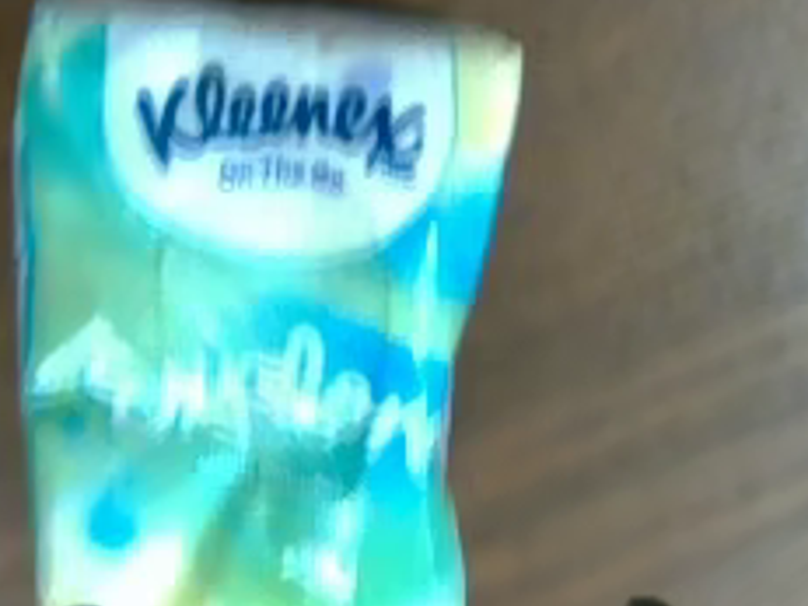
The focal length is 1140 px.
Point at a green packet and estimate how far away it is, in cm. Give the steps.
Pixel: (257, 145)
Edge pixels: (21, 307), (453, 352)
Size in pixels = sqrt((453 - 21)^2 + (352 - 307)^2) = 434 px
True size: about 4.7 cm
Distance from the camera = focal length * true size / size in pixels = 1140 * 4.7 / 434 = 12.3 cm
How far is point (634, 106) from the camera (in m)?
0.15
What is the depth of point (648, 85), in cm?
15.3
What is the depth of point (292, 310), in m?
0.12
